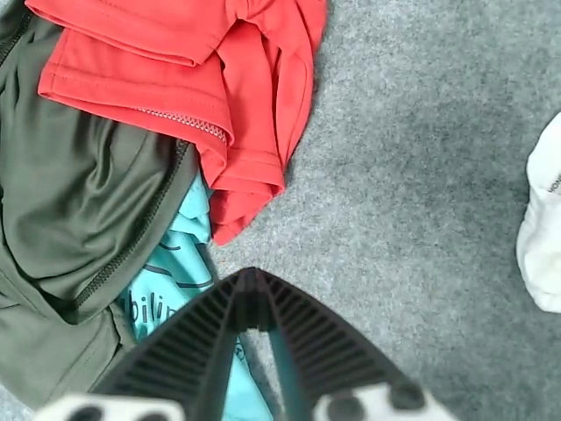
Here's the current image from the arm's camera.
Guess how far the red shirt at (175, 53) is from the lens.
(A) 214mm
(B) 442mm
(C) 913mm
A
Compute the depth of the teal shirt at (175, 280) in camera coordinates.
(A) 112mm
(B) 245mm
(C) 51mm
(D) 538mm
B
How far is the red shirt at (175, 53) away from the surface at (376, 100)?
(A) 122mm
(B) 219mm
A
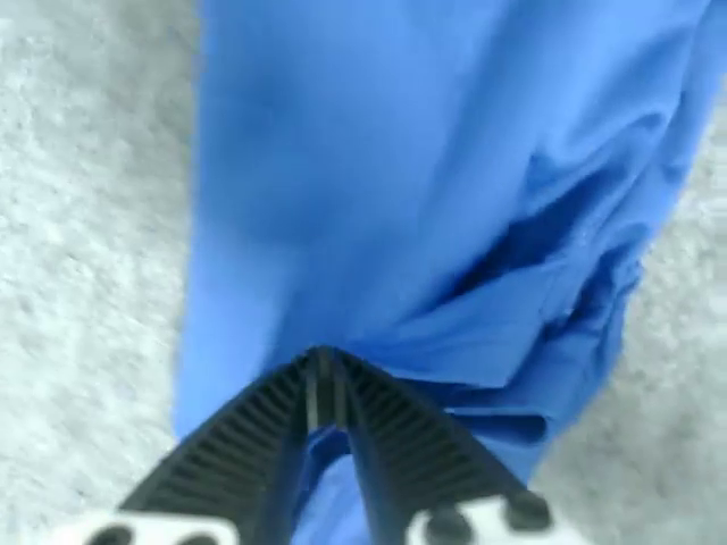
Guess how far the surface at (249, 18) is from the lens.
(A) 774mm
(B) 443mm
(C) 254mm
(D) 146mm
D
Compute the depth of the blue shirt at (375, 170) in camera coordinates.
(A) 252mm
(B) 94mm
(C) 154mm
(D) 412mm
C
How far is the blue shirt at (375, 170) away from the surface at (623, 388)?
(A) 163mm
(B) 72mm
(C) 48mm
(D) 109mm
D
